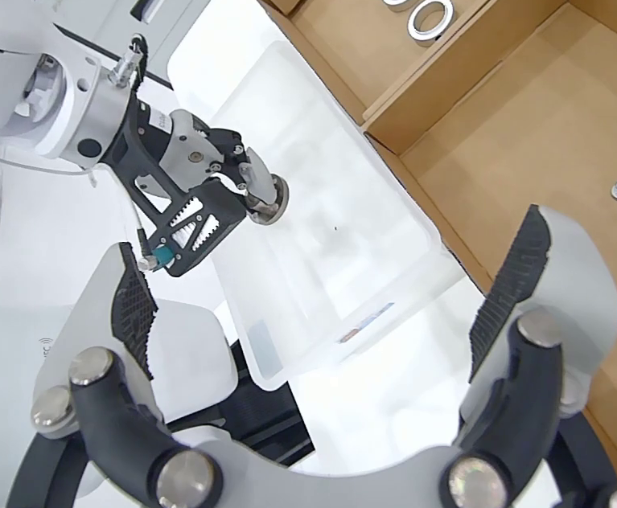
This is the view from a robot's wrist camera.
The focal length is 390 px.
Tell me the distance from the viewpoint to the point at <500, 243>. Measure in centimeters.
Answer: 31.1
Which is the more distant of the point at <535, 88> and the point at <150, 425>?
Answer: point at <535, 88>
Tell me how far into the scene the point at <306, 286> sits, measured from the camera. Measure in centimeters.
Answer: 44.2
